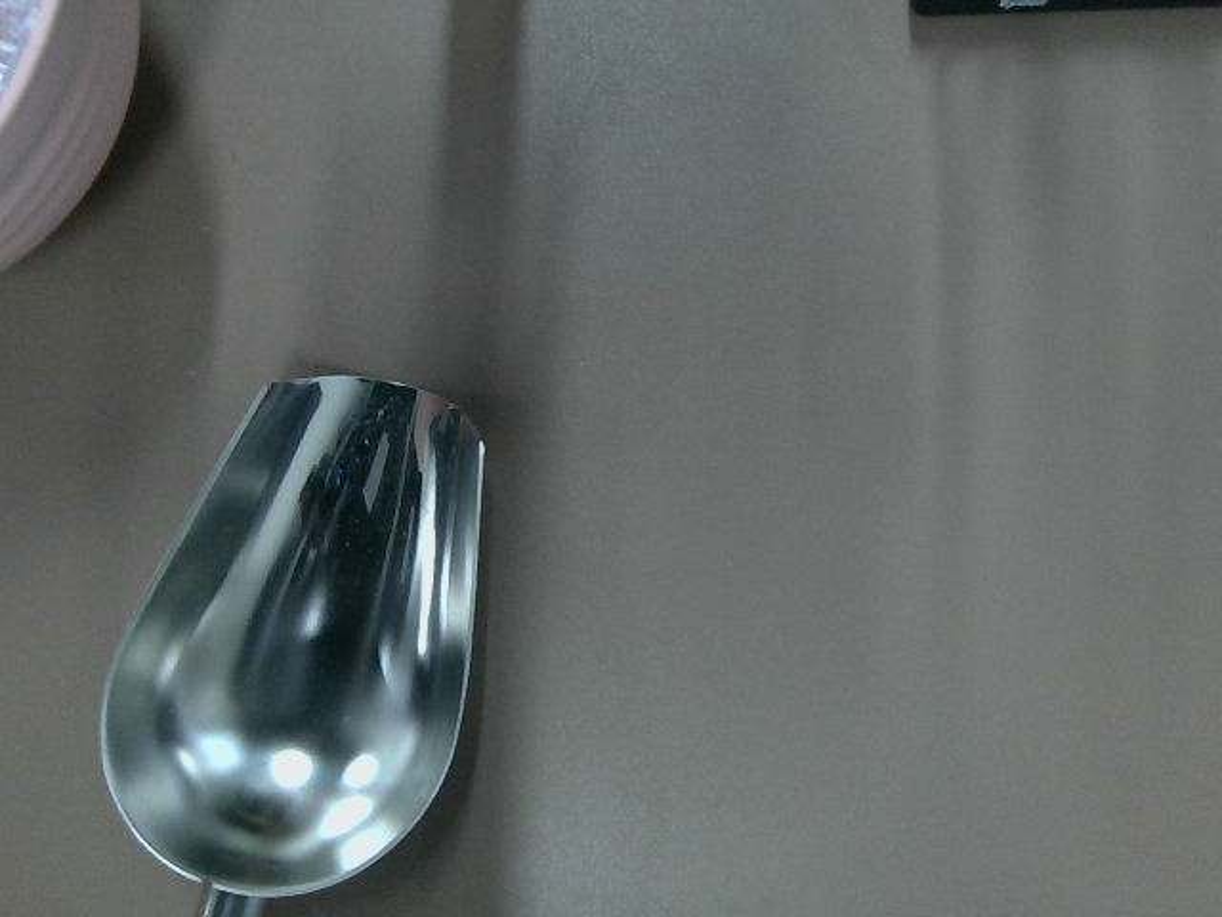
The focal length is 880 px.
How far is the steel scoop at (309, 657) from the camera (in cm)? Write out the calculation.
Actual size ≈ 14.7 cm
Endpoints: (196, 877), (442, 400)
Apparent size = sqrt((442 - 196)^2 + (877 - 400)^2) = 537 px
Depth = focal length * actual size / apparent size = 880 * 14.7 / 537 = 24.1 cm
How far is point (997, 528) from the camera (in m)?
0.286
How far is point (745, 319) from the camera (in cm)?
28.6
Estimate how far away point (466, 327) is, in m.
0.285
